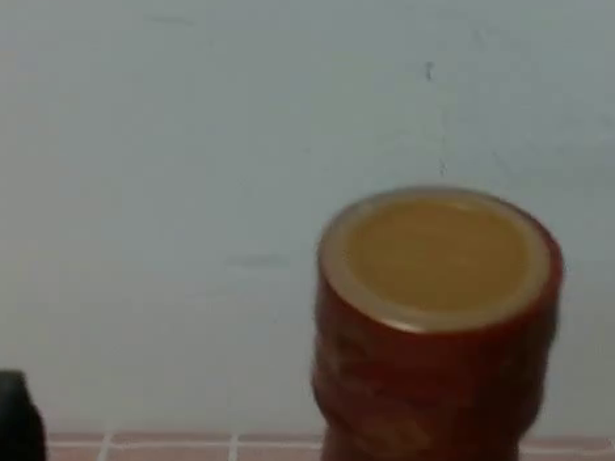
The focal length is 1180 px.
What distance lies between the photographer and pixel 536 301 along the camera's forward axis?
0.14m

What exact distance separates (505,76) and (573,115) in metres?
0.03

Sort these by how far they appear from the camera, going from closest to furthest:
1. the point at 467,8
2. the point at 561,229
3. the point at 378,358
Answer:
the point at 378,358 → the point at 467,8 → the point at 561,229

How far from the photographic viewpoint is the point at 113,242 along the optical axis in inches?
15.70

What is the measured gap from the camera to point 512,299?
13.8 cm

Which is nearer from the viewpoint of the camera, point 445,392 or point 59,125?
point 445,392

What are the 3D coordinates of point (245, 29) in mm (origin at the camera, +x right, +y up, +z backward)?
(-18, 60, -348)

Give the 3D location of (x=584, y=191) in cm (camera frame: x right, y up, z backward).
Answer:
(9.0, 1.3, -38.4)

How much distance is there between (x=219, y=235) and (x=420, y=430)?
0.26 metres

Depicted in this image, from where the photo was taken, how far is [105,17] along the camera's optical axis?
34.6 centimetres

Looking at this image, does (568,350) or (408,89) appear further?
(568,350)

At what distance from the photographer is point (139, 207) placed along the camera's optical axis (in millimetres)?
389

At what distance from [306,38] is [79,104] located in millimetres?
74

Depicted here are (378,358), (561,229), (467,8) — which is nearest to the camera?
(378,358)

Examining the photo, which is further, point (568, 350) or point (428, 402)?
point (568, 350)

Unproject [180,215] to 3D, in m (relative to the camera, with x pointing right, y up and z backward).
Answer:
(-0.042, 0.005, -0.391)

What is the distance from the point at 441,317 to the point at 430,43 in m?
0.23

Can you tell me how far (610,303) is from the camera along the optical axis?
1.356ft

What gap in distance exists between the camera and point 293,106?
14.38 inches

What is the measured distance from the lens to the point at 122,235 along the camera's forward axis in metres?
0.40

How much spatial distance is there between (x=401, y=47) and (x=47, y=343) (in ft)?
0.57

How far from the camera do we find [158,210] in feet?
1.28

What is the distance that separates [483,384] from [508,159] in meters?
0.24
